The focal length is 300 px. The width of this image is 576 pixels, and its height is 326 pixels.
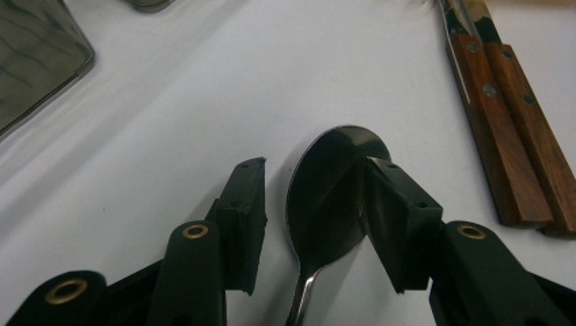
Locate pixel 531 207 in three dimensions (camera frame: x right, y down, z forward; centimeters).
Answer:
(9.1, 1.7, 11.0)

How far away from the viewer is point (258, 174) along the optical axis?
3.40 inches

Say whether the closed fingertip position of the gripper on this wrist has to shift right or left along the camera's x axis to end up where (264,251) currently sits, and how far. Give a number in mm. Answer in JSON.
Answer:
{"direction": "left", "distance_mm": 18}

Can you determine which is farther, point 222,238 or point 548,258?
point 548,258

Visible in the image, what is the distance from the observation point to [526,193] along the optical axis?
11.2 centimetres

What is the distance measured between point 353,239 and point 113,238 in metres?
0.081

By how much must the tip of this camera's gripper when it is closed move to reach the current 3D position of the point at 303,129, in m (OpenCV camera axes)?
(-0.003, -0.022, 0.013)

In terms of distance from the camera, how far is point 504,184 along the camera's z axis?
115mm

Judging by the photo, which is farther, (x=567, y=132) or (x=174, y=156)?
(x=567, y=132)

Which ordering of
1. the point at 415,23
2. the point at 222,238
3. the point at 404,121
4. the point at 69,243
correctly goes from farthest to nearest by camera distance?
1. the point at 415,23
2. the point at 404,121
3. the point at 69,243
4. the point at 222,238

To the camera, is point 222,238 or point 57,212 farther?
point 57,212

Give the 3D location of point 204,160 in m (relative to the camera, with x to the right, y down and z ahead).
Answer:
(-0.033, -0.001, 0.116)

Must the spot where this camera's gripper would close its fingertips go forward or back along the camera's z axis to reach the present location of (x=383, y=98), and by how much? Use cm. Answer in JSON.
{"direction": "forward", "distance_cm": 2.5}

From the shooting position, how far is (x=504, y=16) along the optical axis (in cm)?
17.5

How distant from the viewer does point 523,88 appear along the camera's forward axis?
136 millimetres

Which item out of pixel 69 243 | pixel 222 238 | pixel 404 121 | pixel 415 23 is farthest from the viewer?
pixel 415 23

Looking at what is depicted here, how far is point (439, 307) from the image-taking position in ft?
0.211

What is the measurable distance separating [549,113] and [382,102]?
0.285 ft

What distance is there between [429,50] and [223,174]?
0.126 meters

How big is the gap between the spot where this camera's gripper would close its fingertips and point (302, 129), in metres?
0.026

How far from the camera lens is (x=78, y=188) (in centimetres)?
10.6

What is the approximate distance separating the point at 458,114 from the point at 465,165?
27mm

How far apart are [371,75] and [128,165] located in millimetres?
115

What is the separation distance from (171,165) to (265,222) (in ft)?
0.143

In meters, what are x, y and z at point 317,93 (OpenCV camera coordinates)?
(0.013, -0.032, 0.136)

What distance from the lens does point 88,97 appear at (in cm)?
12.3

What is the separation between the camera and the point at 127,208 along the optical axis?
0.105 meters
